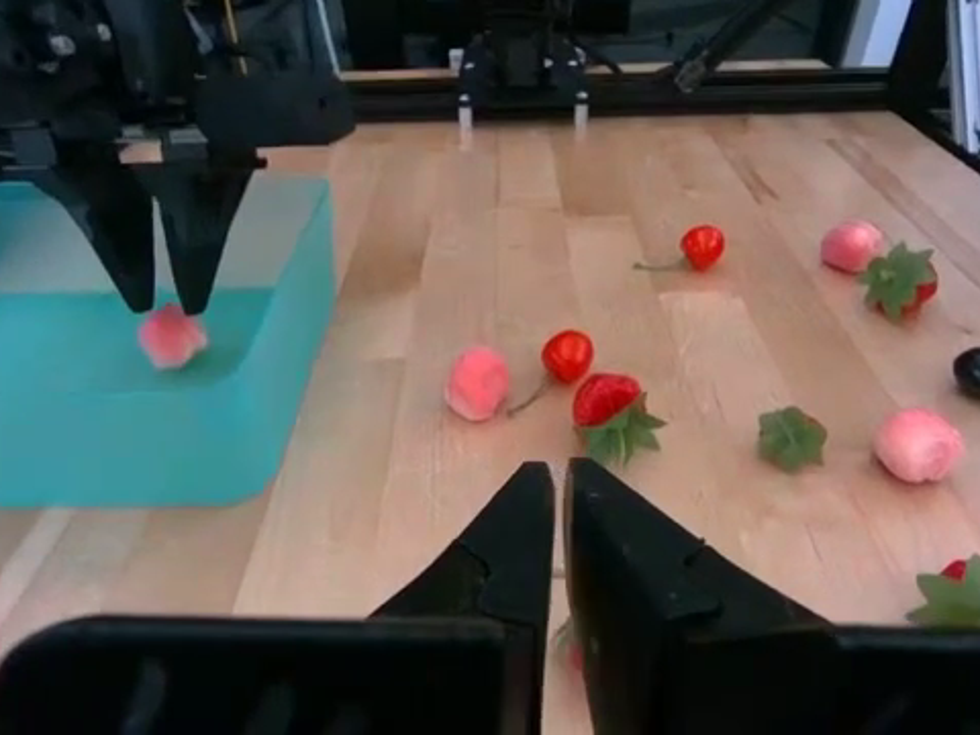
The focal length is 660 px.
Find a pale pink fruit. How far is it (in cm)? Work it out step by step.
Pixel: (915, 442)
Endpoints: (890, 418), (946, 474)
Size in pixels = √((946 - 890)² + (474 - 418)²) = 79 px
True size ≈ 3.0 cm
Depth = focal length · true size / size in pixels = 660 · 3.0 / 79 = 25.1 cm
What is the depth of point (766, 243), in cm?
43.0
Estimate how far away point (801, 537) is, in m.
0.25
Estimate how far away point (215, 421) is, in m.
0.24
